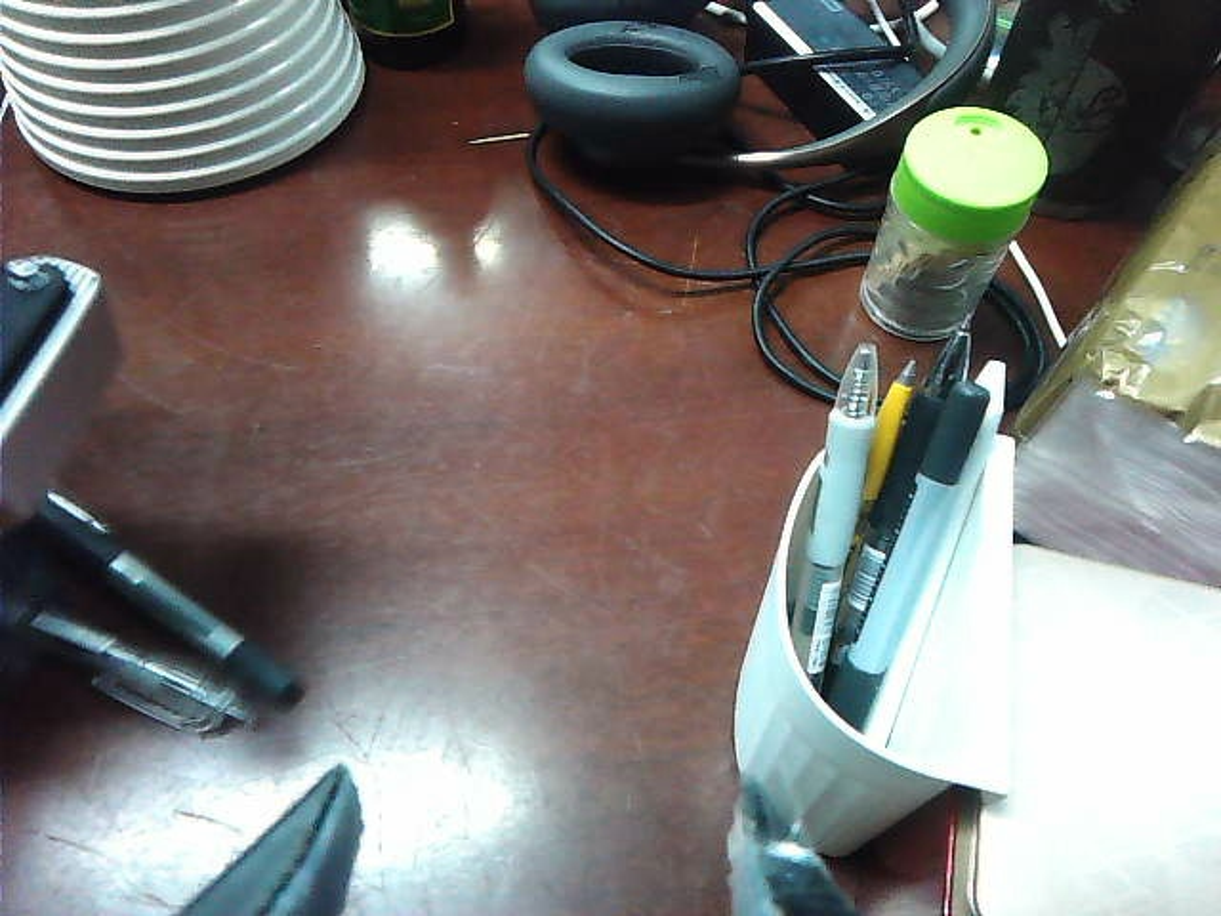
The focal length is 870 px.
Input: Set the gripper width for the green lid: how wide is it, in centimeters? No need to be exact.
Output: 5
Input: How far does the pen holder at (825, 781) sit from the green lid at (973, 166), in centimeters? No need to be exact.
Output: 22
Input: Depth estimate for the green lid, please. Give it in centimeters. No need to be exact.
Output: 31
